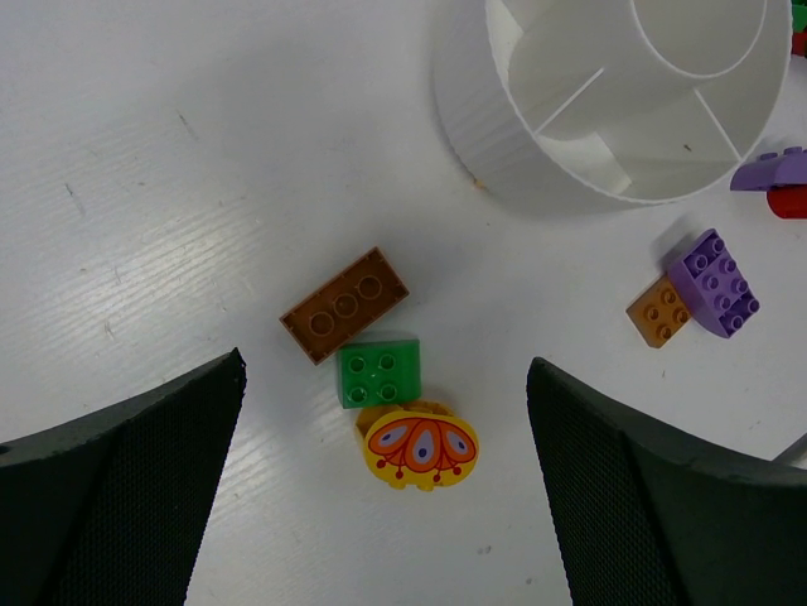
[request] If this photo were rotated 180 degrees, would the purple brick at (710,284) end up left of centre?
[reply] yes
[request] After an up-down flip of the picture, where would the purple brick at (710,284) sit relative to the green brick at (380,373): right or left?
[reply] right
